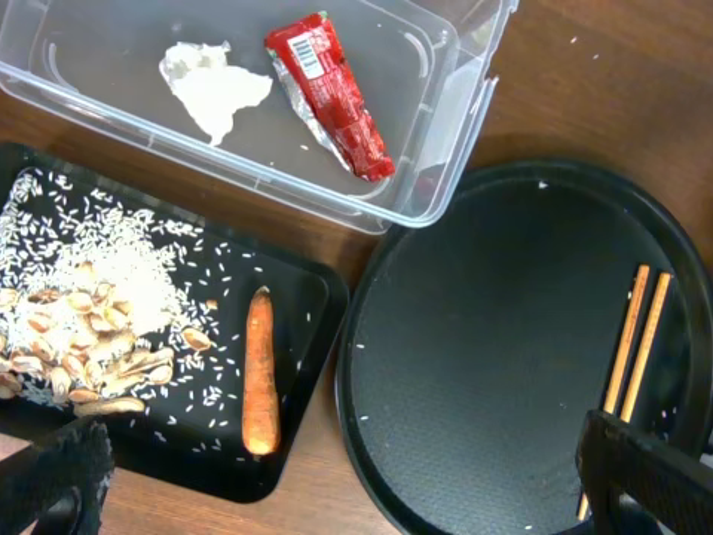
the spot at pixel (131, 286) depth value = 36.4 centimeters
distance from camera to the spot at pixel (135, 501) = 37.4 centimeters
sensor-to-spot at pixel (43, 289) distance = 35.2 centimeters
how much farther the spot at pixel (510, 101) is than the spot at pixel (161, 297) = 6.3 centimeters
